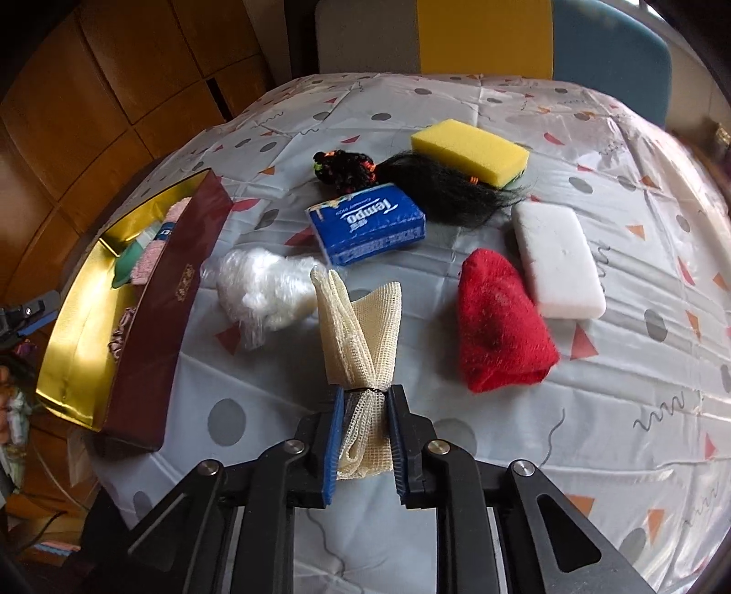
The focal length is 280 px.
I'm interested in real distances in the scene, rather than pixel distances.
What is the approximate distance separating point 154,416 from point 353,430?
0.503ft

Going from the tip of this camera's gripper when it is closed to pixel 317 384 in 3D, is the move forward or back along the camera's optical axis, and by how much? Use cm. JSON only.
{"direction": "forward", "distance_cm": 3.2}

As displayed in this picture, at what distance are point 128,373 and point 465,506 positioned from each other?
7.71 inches

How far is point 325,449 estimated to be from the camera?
77 mm

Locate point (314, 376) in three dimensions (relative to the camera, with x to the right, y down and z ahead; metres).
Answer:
(-0.029, 0.034, 0.164)

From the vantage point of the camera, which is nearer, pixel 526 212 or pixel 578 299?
pixel 578 299

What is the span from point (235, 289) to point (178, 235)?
99 millimetres

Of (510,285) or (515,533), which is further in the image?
(510,285)

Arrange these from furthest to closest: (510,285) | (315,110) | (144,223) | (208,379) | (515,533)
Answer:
(315,110) > (144,223) > (208,379) > (510,285) > (515,533)

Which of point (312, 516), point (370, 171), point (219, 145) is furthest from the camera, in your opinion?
point (219, 145)

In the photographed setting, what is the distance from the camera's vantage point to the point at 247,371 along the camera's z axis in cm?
17.2

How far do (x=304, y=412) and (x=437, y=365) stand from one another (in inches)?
3.20

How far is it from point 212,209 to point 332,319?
0.210 m

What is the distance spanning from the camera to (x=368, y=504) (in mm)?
125

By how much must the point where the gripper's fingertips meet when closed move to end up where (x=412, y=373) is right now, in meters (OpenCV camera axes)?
(0.027, -0.006, 0.028)

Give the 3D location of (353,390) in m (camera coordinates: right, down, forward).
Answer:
(-0.004, 0.031, 0.118)

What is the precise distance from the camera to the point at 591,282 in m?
0.141

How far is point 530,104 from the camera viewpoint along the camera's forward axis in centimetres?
32.7

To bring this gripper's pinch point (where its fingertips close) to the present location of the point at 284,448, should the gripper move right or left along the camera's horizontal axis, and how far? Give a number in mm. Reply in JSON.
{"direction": "left", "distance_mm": 24}

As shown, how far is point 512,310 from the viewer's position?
130mm

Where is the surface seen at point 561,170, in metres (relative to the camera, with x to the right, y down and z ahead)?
(0.225, -0.169, 0.226)

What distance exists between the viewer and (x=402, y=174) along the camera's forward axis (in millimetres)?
201

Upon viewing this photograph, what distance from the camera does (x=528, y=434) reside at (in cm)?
12.8

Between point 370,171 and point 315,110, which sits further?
point 315,110

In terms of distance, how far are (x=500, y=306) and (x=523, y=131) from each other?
33.7 cm

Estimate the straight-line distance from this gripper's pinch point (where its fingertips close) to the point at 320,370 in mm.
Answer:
45

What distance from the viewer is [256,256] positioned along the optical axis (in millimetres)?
160
